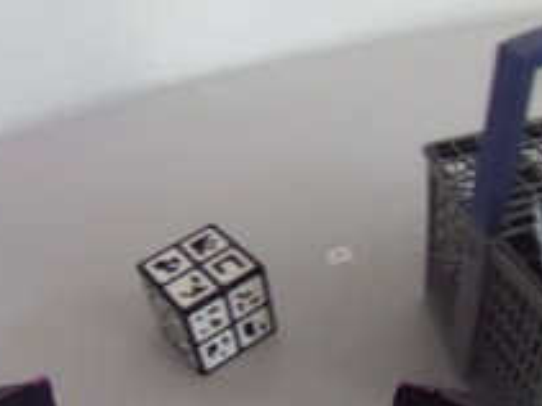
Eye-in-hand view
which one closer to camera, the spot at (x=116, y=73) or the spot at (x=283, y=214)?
spot at (x=283, y=214)
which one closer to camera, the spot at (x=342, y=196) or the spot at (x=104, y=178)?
spot at (x=342, y=196)
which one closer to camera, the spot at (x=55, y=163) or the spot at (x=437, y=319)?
spot at (x=437, y=319)
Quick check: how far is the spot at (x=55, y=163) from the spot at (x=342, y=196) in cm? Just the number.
32.7
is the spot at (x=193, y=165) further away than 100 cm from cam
Nope.
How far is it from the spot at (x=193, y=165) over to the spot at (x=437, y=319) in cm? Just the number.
29.7
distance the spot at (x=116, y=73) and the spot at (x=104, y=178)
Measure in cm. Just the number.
20.2
